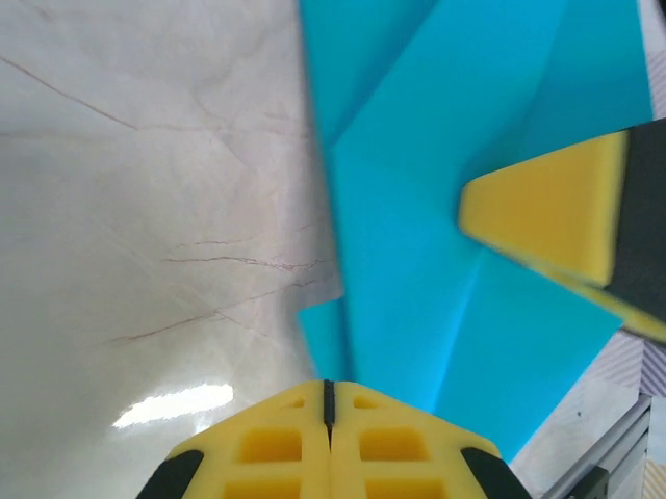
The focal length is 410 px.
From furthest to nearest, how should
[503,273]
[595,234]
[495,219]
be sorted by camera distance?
1. [503,273]
2. [495,219]
3. [595,234]

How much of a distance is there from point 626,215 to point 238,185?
9.4cm

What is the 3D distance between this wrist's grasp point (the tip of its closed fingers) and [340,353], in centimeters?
3.7

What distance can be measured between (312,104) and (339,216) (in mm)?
37

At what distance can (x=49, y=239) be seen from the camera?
85 mm

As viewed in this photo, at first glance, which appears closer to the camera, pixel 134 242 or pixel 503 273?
pixel 134 242

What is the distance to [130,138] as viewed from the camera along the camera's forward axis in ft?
0.31

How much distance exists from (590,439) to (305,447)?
1.315ft

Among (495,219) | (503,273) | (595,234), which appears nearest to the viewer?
(595,234)

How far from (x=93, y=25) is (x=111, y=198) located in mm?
37

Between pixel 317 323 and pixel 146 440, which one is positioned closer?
pixel 146 440

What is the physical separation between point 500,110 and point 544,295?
2.43 inches

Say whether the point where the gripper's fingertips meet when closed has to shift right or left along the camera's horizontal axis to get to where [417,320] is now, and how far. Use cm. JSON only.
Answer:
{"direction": "right", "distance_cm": 2.8}

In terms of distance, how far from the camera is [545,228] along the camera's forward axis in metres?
0.10

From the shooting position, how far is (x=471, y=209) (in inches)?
4.59

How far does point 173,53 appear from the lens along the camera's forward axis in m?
0.10

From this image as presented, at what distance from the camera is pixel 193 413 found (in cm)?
10.9

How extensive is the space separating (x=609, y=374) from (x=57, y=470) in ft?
1.45

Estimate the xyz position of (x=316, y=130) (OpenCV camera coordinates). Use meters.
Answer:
(-0.003, -0.038, 0.129)

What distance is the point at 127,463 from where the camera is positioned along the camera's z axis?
99mm

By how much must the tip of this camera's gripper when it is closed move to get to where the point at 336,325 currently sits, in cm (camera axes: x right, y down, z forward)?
(0.2, -1.2, 3.6)

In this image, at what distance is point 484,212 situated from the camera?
0.370ft

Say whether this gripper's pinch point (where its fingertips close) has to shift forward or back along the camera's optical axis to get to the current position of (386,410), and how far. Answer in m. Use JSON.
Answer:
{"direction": "back", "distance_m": 0.017}

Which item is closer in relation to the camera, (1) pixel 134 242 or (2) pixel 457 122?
(1) pixel 134 242

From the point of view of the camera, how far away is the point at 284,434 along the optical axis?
7.0 centimetres

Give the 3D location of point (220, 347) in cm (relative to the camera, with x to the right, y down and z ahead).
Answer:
(-3.0, 2.7, 11.3)

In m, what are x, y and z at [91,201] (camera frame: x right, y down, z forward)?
(-0.052, -0.011, 0.089)
